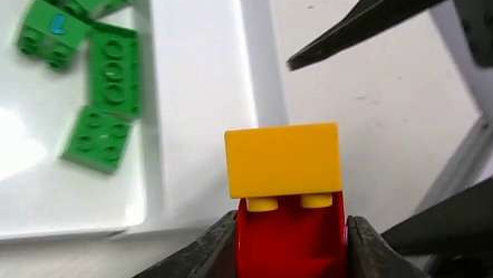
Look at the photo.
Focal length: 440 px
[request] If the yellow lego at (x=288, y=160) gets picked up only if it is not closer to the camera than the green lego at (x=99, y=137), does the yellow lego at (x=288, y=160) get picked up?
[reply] no
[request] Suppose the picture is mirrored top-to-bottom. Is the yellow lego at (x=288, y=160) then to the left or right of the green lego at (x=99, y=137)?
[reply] right
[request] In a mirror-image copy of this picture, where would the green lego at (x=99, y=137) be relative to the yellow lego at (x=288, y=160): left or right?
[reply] right
